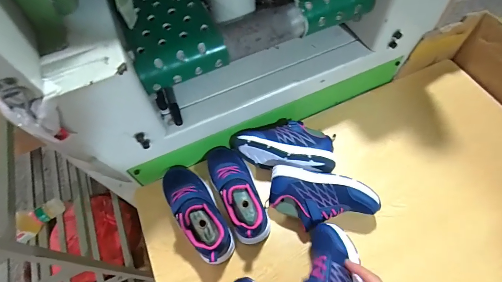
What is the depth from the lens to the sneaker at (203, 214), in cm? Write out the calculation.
Edges: (173, 166), (222, 263)
Physical size parallel to the image plane ≈ 19.9 cm
Apparent size = √((222 − 173)² + (263 − 166)²) = 109 px
Focal length ≈ 290 px
Depth = focal length × physical size / apparent size = 290 × 19.9 / 109 = 52.9 cm
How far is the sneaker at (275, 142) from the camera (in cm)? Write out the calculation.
Edges: (229, 141), (333, 148)
Physical size parallel to the image plane ≈ 21.2 cm
Apparent size = √((333 − 229)² + (148 − 141)²) = 104 px
Depth = focal length × physical size / apparent size = 290 × 21.2 / 104 = 59.1 cm
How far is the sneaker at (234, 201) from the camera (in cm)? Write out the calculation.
Edges: (217, 146), (260, 241)
Physical size parallel to the image plane ≈ 19.2 cm
Apparent size = √((260 − 217)² + (241 − 146)²) = 104 px
Depth = focal length × physical size / apparent size = 290 × 19.2 / 104 = 53.5 cm
